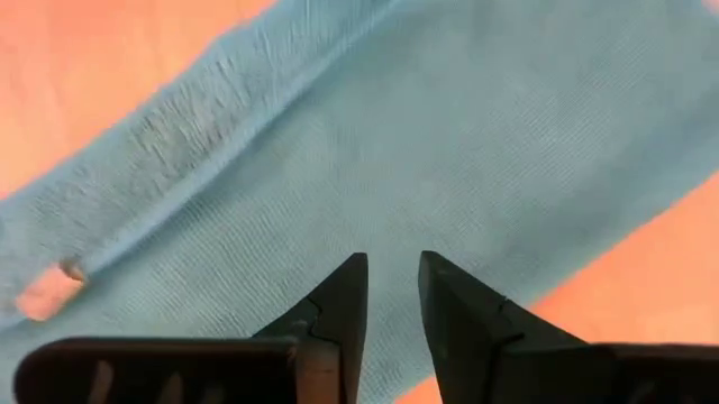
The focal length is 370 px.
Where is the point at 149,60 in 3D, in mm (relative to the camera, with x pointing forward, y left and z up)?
(147, 87, 60)

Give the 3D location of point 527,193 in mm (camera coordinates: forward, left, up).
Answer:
(134, -61, 4)

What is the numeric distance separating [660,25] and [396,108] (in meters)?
0.100

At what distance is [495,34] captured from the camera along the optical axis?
0.448 feet

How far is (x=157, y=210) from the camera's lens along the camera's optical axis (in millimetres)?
138

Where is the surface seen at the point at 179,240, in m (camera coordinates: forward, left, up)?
(0.136, 0.069, -0.013)

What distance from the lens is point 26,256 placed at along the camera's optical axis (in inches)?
5.61

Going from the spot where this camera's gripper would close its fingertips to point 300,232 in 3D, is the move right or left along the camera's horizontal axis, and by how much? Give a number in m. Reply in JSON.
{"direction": "left", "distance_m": 0.033}

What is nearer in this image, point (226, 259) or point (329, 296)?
point (329, 296)

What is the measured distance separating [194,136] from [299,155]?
0.140 feet

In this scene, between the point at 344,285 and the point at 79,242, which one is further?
the point at 79,242

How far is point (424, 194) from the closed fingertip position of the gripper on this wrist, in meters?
0.038

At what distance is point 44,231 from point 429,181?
152mm

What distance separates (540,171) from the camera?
0.133m

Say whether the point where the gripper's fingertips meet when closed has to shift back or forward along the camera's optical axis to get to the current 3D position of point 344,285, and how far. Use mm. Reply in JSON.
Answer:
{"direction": "back", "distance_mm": 30}

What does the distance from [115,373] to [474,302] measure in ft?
0.191

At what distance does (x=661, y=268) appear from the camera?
0.424 ft

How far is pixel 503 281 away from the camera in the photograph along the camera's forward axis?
133 millimetres

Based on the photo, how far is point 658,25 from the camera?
0.432 ft

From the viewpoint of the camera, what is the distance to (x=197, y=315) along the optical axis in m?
0.134

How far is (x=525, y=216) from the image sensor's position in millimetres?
133

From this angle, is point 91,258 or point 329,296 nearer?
point 329,296

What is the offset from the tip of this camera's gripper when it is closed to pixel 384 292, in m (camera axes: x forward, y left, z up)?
(0.026, 0.002, -0.013)

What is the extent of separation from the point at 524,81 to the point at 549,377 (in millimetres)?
120

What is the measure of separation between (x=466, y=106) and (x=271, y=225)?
0.086 meters
